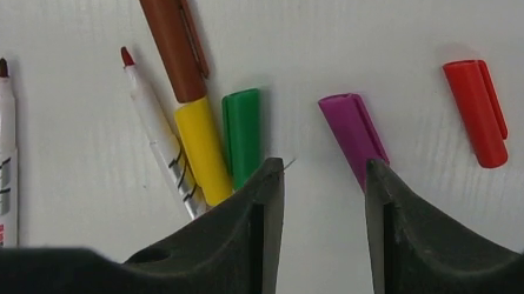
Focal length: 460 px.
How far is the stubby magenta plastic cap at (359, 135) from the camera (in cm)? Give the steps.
Actual span ≈ 1.4 cm
Endpoints: (339, 145), (374, 128)
Apparent span = sqrt((374 - 339)^2 + (145 - 128)^2) = 39 px
Depth = focal length * actual span / apparent span = 460 * 1.4 / 39 = 16.5 cm
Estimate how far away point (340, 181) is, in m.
0.179
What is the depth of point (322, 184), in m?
0.180
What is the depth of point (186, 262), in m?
0.067
